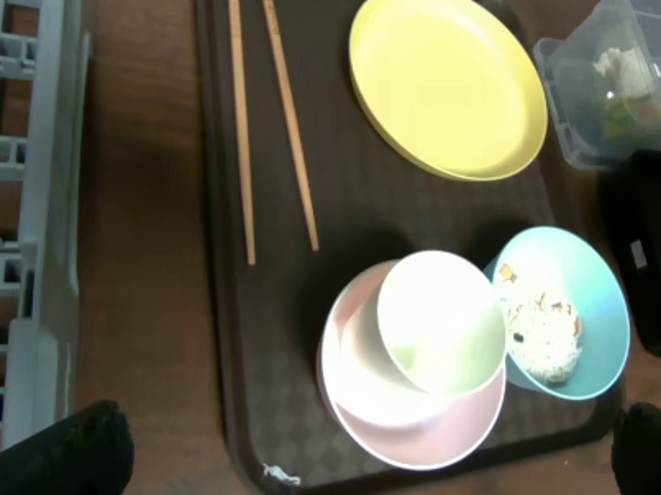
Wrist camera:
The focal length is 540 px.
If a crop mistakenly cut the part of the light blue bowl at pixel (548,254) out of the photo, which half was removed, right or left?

Right.

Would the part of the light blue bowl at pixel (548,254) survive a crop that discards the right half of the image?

No.

